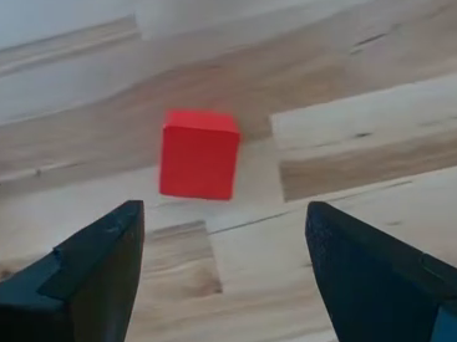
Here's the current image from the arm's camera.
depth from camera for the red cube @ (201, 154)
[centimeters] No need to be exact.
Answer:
From where the picture was taken, the red cube @ (201, 154) is about 16 centimeters away.
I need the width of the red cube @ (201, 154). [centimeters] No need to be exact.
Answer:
The width across the red cube @ (201, 154) works out to 3 centimeters.
